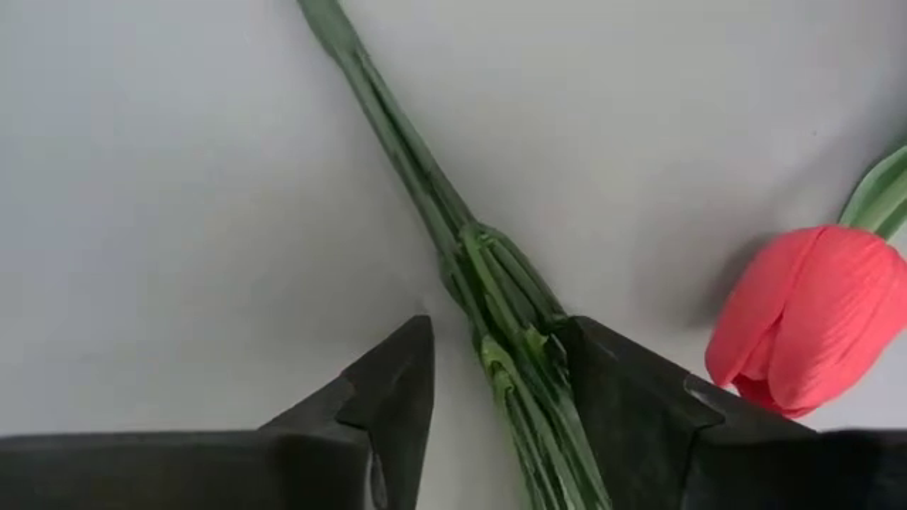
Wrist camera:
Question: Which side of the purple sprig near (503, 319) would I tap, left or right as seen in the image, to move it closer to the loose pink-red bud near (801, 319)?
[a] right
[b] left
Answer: b

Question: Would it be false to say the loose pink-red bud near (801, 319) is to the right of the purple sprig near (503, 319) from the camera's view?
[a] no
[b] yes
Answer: a

